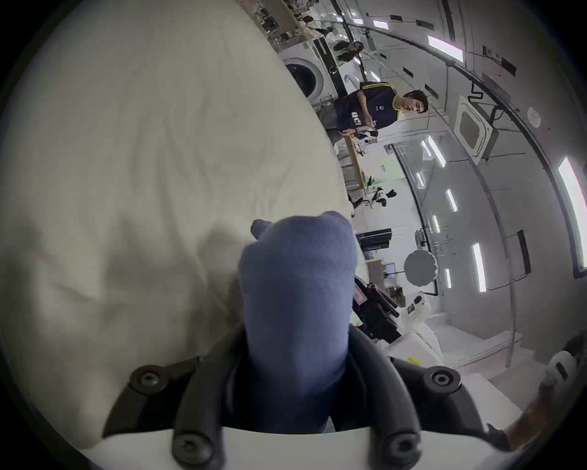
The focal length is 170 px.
[request] Estimate how far from the lens point 389,174 is. Tell me briefly.
[reply] The depth is 4632 mm.
[request] What distance is point 231,213 from the camera at? Tell me briefly.
[reply] It's 191 mm away.
[request] Distance of point 162,233 from the lens? Tell me briefly.
[reply] Point 162,233 sits about 113 mm away.
[request] distance camera point 195,190
Tell me briefly.
[reply] It's roughly 146 mm from the lens.
[request] What's the camera's distance to point 291,215? Tell me briefly.
[reply] Somewhere near 337 mm.
[request] Depth to point 222,207, please. Tell me briefly.
[reply] 179 mm.
[request] What's the depth of point 223,325 in this frame? Tell me briefly.
[reply] Estimated at 155 mm.
